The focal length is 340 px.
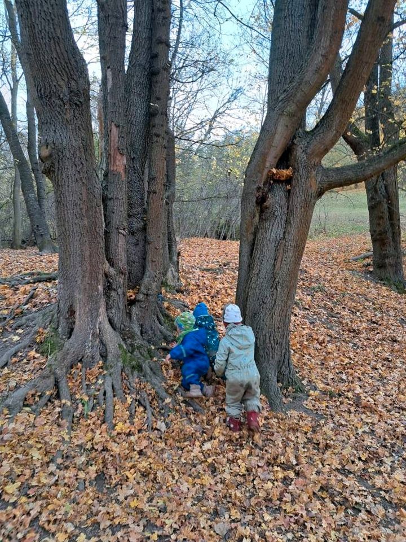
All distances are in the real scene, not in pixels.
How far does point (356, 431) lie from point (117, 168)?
4.74 metres

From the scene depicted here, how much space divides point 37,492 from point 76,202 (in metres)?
2.88

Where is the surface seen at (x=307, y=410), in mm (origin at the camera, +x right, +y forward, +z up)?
(1482, 4887, -1969)

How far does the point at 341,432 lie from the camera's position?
4.54 metres

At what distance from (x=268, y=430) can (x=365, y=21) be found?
5256mm

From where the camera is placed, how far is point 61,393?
3820 millimetres

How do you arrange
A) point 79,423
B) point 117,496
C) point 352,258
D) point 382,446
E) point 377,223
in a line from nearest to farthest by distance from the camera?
point 117,496, point 79,423, point 382,446, point 377,223, point 352,258

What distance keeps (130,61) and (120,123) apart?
1422mm

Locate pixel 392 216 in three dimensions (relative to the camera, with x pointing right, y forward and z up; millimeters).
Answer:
(6094, 11078, 1747)

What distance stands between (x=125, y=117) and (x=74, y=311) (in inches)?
106

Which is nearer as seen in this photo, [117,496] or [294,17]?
[117,496]

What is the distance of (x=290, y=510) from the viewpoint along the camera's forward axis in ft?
10.6

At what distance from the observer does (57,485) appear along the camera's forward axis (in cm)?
290

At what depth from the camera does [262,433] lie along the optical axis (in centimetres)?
423

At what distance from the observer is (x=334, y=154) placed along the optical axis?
21.1 meters

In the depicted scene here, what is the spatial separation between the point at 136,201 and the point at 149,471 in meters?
3.52

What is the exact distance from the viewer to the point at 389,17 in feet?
13.6

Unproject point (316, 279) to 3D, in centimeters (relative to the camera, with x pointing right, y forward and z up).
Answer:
(334, 1019, -26)

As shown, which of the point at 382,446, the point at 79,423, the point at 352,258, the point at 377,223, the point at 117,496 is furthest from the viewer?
the point at 352,258

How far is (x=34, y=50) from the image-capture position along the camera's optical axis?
3.52 meters

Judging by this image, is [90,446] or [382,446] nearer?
[90,446]

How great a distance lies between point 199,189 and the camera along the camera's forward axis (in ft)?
65.1

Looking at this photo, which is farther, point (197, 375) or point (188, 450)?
point (197, 375)
